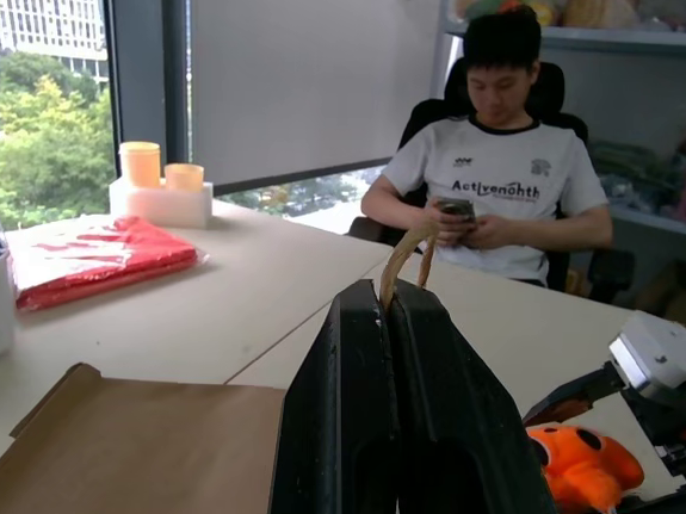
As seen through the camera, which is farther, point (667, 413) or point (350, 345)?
point (667, 413)

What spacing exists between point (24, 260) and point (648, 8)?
1587mm

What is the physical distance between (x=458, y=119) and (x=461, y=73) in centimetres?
11.1

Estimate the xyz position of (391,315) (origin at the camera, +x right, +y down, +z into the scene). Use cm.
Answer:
(0.8, 1.0, 8.0)

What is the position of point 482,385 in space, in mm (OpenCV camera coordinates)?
(19, 18, 65)

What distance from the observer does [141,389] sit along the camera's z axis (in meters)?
0.36

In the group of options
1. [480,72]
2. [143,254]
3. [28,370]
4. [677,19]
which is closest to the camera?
[28,370]

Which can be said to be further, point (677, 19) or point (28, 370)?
point (677, 19)

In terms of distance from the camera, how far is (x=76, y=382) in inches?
14.01

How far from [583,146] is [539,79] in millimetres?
176

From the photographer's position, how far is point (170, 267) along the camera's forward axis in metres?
0.58

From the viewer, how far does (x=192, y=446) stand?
31.1 centimetres

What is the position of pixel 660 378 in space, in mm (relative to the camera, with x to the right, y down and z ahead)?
(168, 64, 248)

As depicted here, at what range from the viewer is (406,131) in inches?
43.99

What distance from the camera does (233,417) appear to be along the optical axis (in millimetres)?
345

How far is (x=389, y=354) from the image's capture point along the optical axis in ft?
0.23

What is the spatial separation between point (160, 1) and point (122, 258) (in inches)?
24.18

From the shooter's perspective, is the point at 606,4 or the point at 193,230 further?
the point at 606,4

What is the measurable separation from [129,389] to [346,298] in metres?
0.34

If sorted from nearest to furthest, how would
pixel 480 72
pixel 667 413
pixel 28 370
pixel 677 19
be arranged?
pixel 667 413 → pixel 28 370 → pixel 480 72 → pixel 677 19

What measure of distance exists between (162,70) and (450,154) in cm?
62.7

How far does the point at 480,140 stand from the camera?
40.03 inches

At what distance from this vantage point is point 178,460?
0.30m
